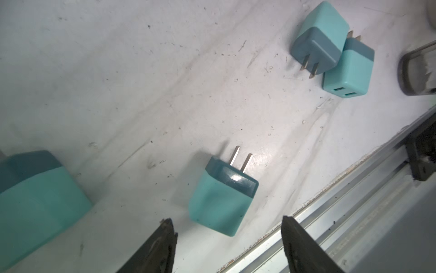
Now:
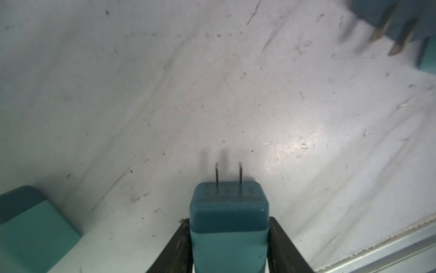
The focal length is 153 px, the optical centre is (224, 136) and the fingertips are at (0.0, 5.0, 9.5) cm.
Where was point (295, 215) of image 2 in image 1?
[269, 176]
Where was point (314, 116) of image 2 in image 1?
[276, 109]
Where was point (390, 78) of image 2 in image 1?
[311, 92]
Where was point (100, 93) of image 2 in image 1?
[134, 78]
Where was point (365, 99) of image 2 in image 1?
[301, 102]
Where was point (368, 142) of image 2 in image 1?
[305, 127]
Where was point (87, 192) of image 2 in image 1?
[106, 160]
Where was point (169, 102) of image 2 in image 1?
[187, 91]
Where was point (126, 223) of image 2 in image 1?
[140, 189]
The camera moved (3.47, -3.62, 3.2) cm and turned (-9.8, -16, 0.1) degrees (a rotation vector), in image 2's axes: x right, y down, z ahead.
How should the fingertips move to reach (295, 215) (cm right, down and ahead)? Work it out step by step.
Same point in image 1: (269, 176)
Lens distortion: small
With the camera's turn undone = (269, 176) rotated by (9.8, 16, -0.1) degrees = (319, 152)
Parallax in y = 152 - 215 = -63 px
Pixels from centre = 152 - 136 = 16 px
Depth = (focal length * move down - pixels from centre * move ahead) / parallax = (153 * (-3.62) - 16 * 3.2) / (-63) = (-553.86 - 51.2) / (-63) = -605.06 / (-63) = 9.6 cm
Right of the camera ~ 4.4 cm
Down from the camera ~ 4.6 cm
From the fingertips = (right, down, depth) - fingertips = (4.4, 4.6, 9.6) - (0.0, 5.0, 9.5) = (4.4, -0.4, 0.1) cm
Between the fingers? maybe
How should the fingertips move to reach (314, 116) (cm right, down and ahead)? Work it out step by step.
Same point in image 1: (276, 109)
Lens distortion: small
With the camera's turn undone = (276, 109) rotated by (9.8, 16, -0.1) degrees = (335, 74)
Parallax in y = 74 - 116 = -42 px
Pixels from centre = 74 - 136 = -62 px
Depth = (focal length * move down - pixels from centre * move ahead) / parallax = (153 * (-3.62) - (-62) * 3.2) / (-42) = (-553.86 - (-198.4)) / (-42) = -355.46 / (-42) = 8.5 cm
Right of the camera = (x - centre x) * depth / focal length = (314 - 224) * 8.5 / 153 = 5.0 cm
Down from the camera = (y - centre y) * depth / focal length = (116 - 136) * 8.5 / 153 = -1.1 cm
From the fingertips = (right, down, depth) - fingertips = (5.0, -1.1, 8.5) - (0.0, 5.0, 9.5) = (5.0, -6.1, -1.0) cm
Between the fingers? no
